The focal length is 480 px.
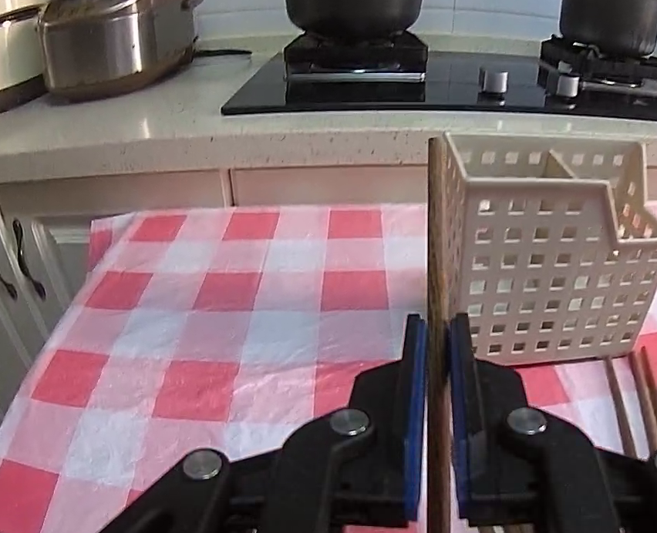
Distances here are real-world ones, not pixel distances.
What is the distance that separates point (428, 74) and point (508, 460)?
704 mm

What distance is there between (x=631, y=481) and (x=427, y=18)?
1.045 meters

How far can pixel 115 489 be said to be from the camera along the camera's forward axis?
249mm

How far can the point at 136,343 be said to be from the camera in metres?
0.361

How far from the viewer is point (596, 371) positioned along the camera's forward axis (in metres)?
0.295

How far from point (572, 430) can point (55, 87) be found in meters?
0.844

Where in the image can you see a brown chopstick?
[439,246]

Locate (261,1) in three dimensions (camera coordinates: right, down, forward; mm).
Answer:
(-172, -564, 920)

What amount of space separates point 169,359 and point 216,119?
0.981 ft

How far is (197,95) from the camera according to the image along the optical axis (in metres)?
0.643

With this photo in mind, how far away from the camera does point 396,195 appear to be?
52.4cm

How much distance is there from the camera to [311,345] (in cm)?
35.1

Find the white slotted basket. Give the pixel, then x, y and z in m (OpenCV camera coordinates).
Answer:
(557,277), at (0.137, 0.009, 0.266)

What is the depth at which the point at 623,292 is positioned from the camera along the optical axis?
10.47 inches

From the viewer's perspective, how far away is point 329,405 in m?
0.302

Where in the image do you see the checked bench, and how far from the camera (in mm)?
(256, 293), 411 mm

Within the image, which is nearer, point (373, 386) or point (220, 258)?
point (373, 386)

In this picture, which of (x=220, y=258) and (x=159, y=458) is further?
(x=220, y=258)

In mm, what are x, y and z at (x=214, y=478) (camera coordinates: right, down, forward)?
(-21, 36, 74)

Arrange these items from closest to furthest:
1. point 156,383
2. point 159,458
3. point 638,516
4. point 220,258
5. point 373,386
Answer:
point 638,516 < point 373,386 < point 159,458 < point 156,383 < point 220,258
